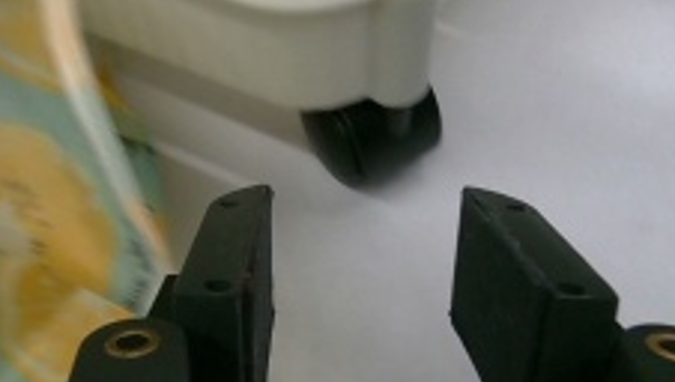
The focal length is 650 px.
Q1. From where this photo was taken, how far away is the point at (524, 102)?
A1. Approximately 20.6 centimetres

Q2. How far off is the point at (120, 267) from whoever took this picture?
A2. Approximately 15.4 centimetres

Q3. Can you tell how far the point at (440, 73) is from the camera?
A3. Approximately 21.4 centimetres

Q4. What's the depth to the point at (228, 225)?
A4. Approximately 9.2 centimetres

